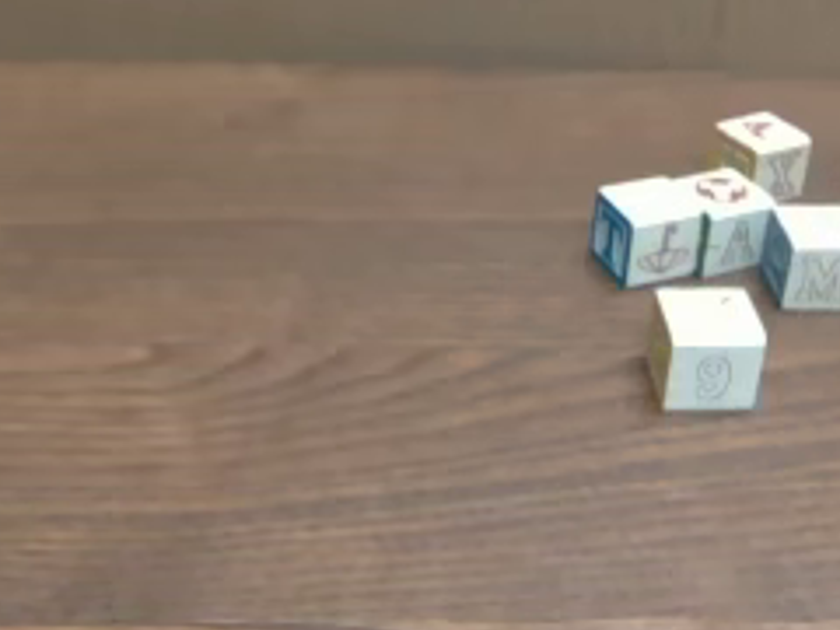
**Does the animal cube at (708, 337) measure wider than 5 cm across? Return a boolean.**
False

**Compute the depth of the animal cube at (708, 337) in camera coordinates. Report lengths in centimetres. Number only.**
36.0

